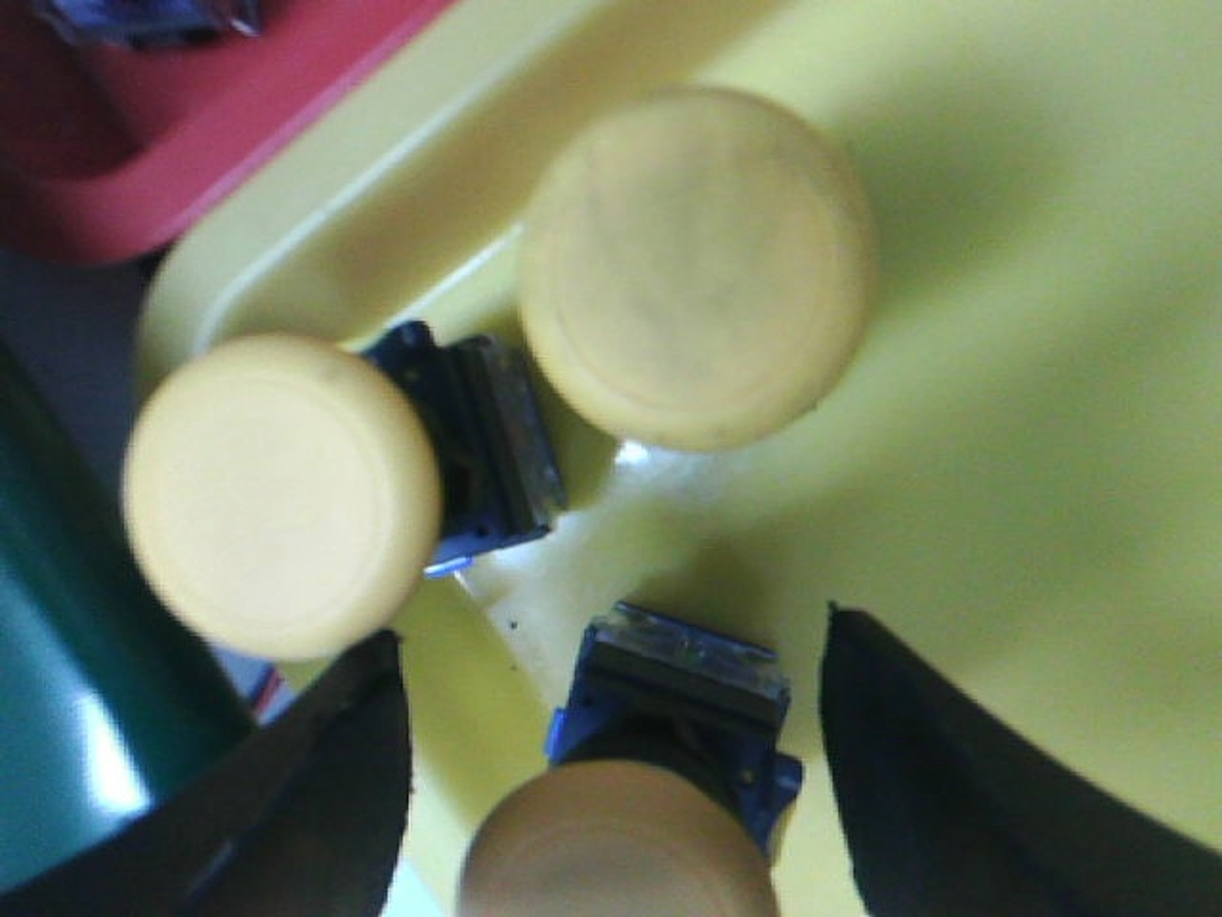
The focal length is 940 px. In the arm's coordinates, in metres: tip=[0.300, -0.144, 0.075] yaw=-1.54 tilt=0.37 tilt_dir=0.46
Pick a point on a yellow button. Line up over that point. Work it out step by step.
Yellow button: pixel (281, 486)
Going straight down, the gripper lands at: (681, 594)
Gap right in the picture ≈ -0.037 m
Gap up in the picture ≈ 0.027 m
Picture right, in the arm's axes = (cos(yaw), sin(yaw)) = (cos(-1.54), sin(-1.54)) = (0.031, -1.000)
Picture up, in the arm's axes = (-sin(yaw), cos(yaw)) = (1.000, 0.031)
Move = gap right * picture right + gap up * picture up = -0.037 * (0.031, -1.000) + 0.027 * (1.000, 0.031) = (0.026, 0.038) m
Target = tip + move = (0.300, -0.144) + (0.026, 0.038) = (0.326, -0.106) m
Length of the move = sqrt(0.026^2 + 0.038^2) = 0.046 m
Lined up before the move (within 0.02 m)? 0.046 >= 0.02, so no
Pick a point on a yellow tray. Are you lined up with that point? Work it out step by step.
Yellow tray: pixel (1003, 486)
Going straight down, the gripper lands at: (681, 594)
Gap right in the picture ≈ 0.059 m
Gap up in the picture ≈ 0.020 m
Picture right, in the arm's axes = (cos(yaw), sin(yaw)) = (cos(-1.54), sin(-1.54)) = (0.031, -1.000)
Picture up, in the arm's axes = (-sin(yaw), cos(yaw)) = (1.000, 0.031)
Move = gap right * picture right + gap up * picture up = 0.059 * (0.031, -1.000) + 0.020 * (1.000, 0.031) = (0.022, -0.058) m
Target = tip + move = (0.300, -0.144) + (0.022, -0.058) = (0.322, -0.202) m
Length of the move = sqrt(0.022^2 + (-0.058)^2) = 0.062 m
Lined up (within 0.02 m)? 0.062 >= 0.02, so no
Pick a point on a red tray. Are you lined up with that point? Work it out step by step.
Red tray: pixel (125, 142)
Going straight down, the gripper lands at: (681, 594)
Gap right in the picture ≈ -0.105 m
Gap up in the picture ≈ 0.090 m
Picture right, in the arm's axes = (cos(yaw), sin(yaw)) = (cos(-1.54), sin(-1.54)) = (0.031, -1.000)
Picture up, in the arm's axes = (-sin(yaw), cos(yaw)) = (1.000, 0.031)
Move = gap right * picture right + gap up * picture up = -0.105 * (0.031, -1.000) + 0.090 * (1.000, 0.031) = (0.087, 0.108) m
Target = tip + move = (0.300, -0.144) + (0.087, 0.108) = (0.387, -0.036) m
Length of the move = sqrt(0.087^2 + 0.108^2) = 0.139 m
Lined up (within 0.02 m)? 0.139 >= 0.02, so no
